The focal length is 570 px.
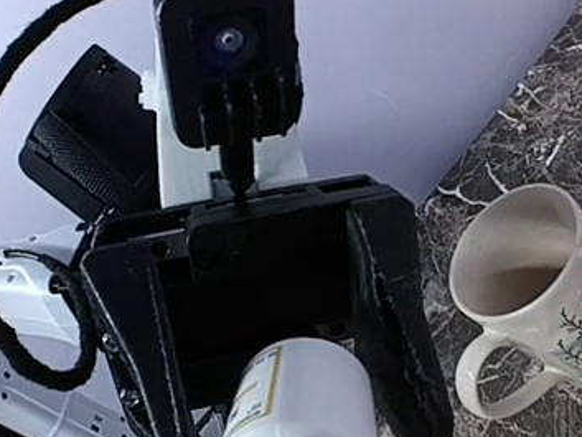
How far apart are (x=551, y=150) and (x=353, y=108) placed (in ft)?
0.769

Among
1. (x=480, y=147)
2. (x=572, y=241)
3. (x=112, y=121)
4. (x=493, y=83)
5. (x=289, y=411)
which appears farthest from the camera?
(x=493, y=83)

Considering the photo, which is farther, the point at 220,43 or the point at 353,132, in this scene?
the point at 353,132

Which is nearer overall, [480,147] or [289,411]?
[289,411]

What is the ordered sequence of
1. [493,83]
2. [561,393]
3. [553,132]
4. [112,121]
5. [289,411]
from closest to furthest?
[289,411] < [112,121] < [561,393] < [553,132] < [493,83]

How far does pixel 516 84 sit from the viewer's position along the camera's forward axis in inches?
26.95

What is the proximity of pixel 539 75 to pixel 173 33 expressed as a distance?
585mm

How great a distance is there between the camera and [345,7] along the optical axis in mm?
608

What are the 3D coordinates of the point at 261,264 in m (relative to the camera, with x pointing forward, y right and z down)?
(0.174, -0.009, 0.014)

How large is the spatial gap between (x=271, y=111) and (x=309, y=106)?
1.631 ft

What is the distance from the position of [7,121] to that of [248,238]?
0.511 m

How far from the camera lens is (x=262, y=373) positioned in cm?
12.1

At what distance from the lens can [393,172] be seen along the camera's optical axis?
27.20 inches

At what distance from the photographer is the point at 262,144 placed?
7.28 inches

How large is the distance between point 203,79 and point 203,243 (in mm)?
49

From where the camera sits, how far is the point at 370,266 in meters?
0.152

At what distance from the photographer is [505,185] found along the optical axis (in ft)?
1.823

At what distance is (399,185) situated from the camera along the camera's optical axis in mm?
697

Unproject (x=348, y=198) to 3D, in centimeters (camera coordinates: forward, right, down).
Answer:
(17.2, 1.8, -0.6)

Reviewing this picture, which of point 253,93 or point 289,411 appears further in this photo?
point 253,93

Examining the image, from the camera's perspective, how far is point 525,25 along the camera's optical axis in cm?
65.8

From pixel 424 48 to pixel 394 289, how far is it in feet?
1.842

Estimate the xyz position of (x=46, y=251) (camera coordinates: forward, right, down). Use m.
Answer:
(0.311, -0.143, 0.019)
